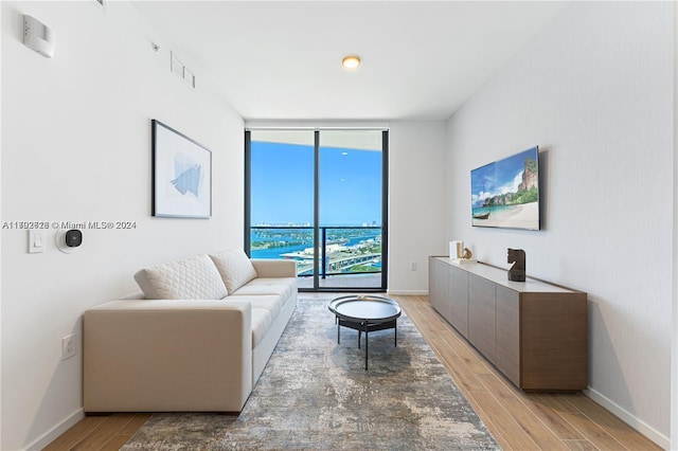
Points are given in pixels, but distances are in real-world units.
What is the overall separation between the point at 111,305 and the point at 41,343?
333 millimetres

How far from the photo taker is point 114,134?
2.01 metres

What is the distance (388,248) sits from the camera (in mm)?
4789

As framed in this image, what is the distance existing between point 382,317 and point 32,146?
2426mm

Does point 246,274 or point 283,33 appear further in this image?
point 246,274

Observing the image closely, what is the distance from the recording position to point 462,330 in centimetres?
299

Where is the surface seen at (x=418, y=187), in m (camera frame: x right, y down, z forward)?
(1.26, -0.59, 4.76)

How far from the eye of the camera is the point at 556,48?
228 centimetres

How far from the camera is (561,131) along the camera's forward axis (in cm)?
222

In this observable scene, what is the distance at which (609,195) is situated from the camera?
1.81 meters

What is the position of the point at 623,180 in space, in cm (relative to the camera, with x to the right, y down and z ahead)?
(163, -26, 173)

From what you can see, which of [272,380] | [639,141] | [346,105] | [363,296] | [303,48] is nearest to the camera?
[639,141]

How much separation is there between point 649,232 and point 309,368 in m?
2.27

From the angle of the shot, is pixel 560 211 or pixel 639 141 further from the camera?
pixel 560 211

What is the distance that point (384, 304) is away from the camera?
9.81ft

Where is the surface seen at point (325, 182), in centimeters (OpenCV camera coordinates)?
(-22, -70, 492)

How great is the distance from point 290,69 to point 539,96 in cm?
227

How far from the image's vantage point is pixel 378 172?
497 centimetres

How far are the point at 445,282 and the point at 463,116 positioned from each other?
2.23 metres

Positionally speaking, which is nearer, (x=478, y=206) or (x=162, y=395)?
(x=162, y=395)

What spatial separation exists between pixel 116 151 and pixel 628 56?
3.18 m

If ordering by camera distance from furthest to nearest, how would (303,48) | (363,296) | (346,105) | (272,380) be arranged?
(346,105) > (363,296) > (303,48) > (272,380)

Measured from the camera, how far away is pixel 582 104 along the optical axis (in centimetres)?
203
